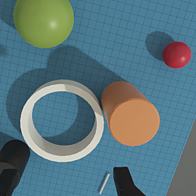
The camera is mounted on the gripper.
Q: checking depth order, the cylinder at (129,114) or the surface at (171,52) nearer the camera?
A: That's the cylinder at (129,114).
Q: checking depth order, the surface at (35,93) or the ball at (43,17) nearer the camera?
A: That's the ball at (43,17).
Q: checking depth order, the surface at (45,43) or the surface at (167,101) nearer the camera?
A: That's the surface at (45,43).
